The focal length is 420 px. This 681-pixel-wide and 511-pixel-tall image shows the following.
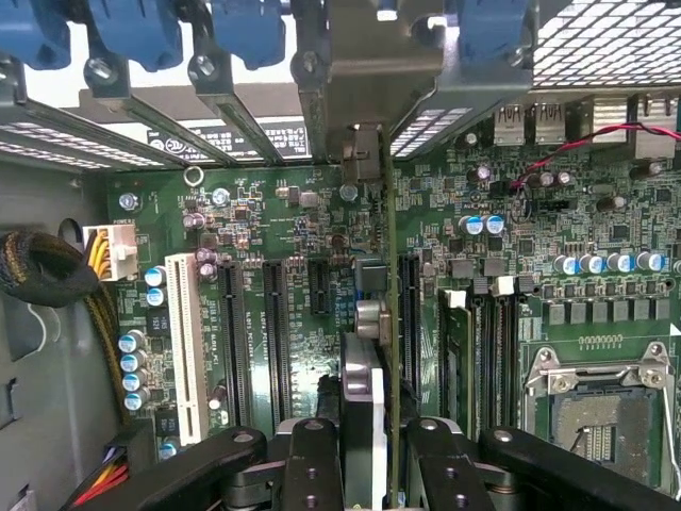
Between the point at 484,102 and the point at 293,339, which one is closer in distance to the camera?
the point at 484,102

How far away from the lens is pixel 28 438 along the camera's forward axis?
0.146 metres

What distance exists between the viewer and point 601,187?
7.65 inches

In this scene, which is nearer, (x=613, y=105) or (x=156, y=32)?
(x=156, y=32)

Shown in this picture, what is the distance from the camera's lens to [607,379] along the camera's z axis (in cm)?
20.2

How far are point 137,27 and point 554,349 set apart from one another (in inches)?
8.24

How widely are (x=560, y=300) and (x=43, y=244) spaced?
8.60 inches

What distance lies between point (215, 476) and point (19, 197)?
0.405ft

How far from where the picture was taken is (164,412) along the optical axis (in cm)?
19.5

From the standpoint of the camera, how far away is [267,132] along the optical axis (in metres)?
0.127

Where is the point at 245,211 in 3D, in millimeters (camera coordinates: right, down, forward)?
(-43, -22, 191)

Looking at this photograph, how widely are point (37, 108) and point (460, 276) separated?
0.539 feet

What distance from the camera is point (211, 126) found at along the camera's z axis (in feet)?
0.377

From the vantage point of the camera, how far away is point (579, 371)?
0.660 ft

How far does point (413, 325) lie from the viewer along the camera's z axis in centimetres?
19.3

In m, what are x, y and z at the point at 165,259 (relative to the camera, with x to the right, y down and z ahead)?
(-0.074, 0.000, 0.179)

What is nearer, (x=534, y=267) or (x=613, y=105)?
(x=613, y=105)
